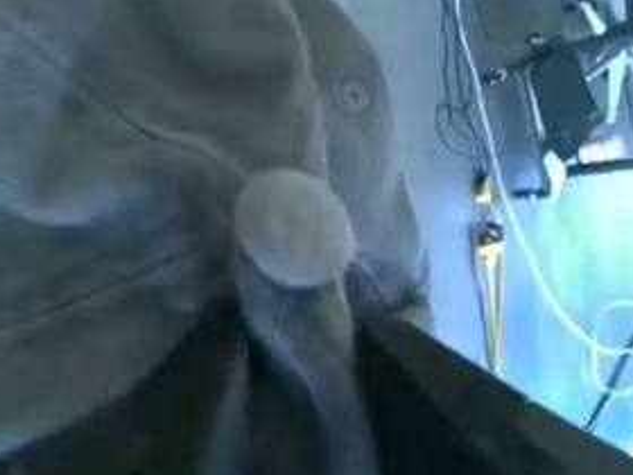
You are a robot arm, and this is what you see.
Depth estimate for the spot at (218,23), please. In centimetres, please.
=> 12.0
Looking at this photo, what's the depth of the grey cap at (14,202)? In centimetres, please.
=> 10.9
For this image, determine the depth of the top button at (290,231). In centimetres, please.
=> 9.6
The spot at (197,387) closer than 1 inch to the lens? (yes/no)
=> no
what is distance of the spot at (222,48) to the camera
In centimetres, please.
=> 11.9
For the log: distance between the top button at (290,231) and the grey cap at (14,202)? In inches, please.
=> 1.8
